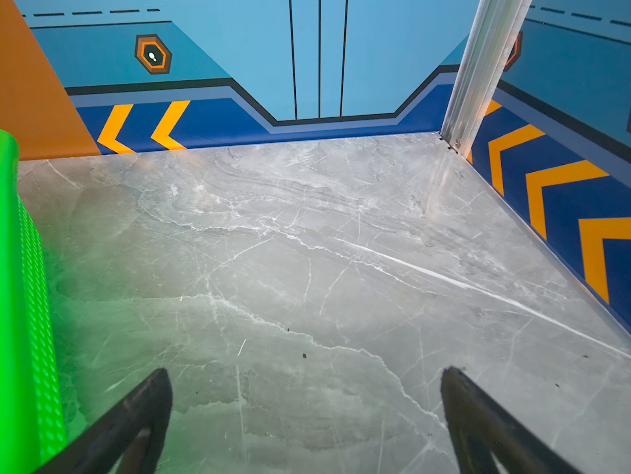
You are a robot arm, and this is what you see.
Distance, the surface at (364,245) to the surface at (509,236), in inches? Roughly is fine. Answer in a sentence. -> The real-world distance between the surface at (364,245) and the surface at (509,236) is approximately 6 in.
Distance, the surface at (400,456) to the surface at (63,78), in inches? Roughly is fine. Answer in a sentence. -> The real-world distance between the surface at (400,456) and the surface at (63,78) is approximately 21 in.
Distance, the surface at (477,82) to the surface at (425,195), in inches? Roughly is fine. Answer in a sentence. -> The real-world distance between the surface at (477,82) and the surface at (425,195) is approximately 8 in.
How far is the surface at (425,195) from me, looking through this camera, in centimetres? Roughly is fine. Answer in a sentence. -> The surface at (425,195) sits 31 cm from the camera.
